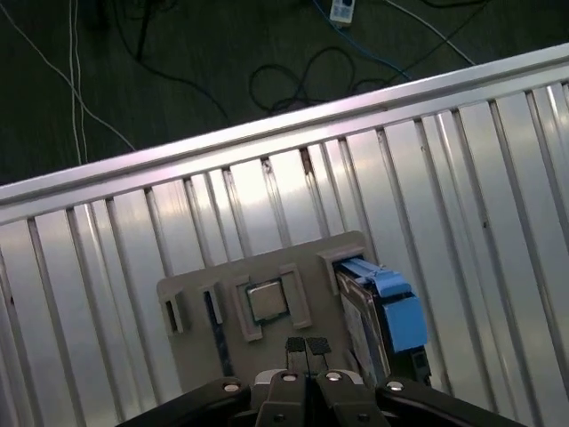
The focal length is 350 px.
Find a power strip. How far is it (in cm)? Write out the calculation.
Position in the image: (342, 21)
Edge pixels: (330, 13), (353, 13)
Apparent size = 353 - 330 = 23 px
Actual size ≈ 7.9 cm
Depth = focal length × actual size / apparent size = 350 × 7.9 / 23 = 120.2 cm
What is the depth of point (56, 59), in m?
1.19
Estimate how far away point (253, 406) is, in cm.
10.7
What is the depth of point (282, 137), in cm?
36.3
